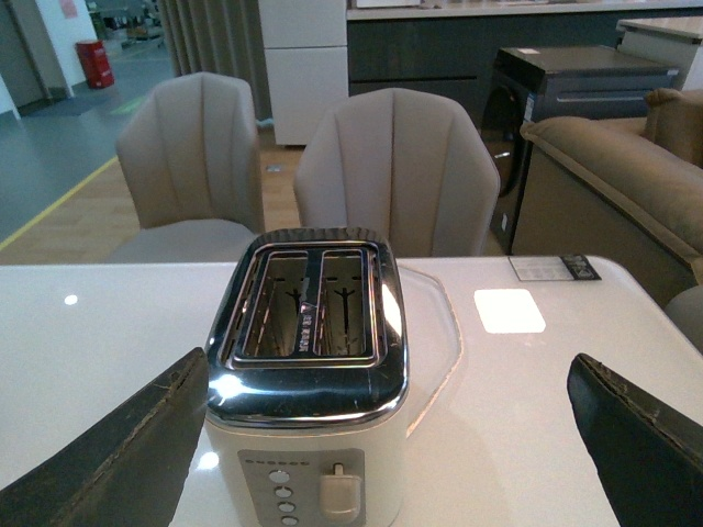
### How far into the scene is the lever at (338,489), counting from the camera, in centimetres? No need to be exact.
29 centimetres

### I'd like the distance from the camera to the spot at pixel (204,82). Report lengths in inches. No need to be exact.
53 inches

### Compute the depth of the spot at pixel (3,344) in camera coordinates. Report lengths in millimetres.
613 millimetres

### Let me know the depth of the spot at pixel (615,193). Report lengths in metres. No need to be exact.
1.23 metres

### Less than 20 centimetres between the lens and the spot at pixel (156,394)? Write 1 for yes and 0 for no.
1

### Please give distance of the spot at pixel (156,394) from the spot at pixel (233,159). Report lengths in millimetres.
1391 millimetres

